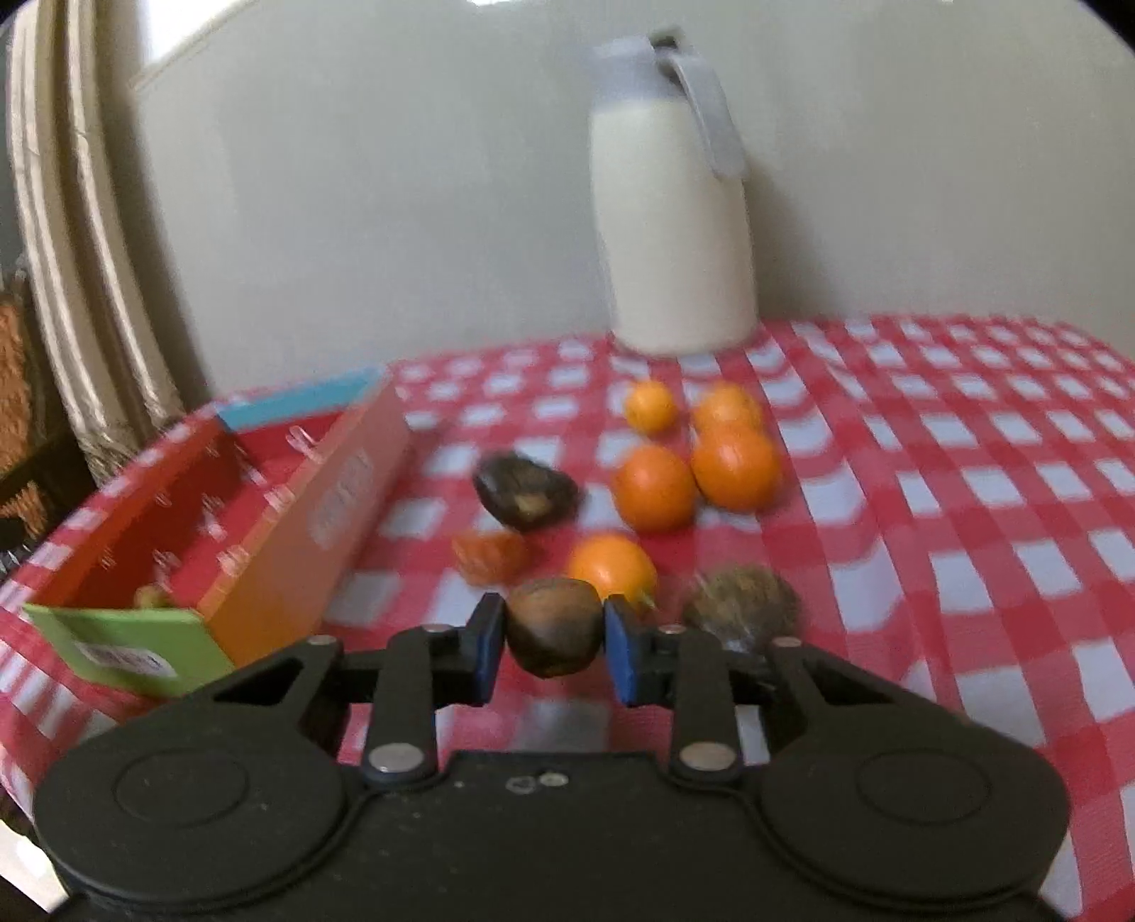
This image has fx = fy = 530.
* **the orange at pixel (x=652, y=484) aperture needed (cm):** 3.6
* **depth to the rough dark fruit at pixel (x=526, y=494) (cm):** 24.1
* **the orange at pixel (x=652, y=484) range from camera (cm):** 22.0
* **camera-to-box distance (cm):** 33.7
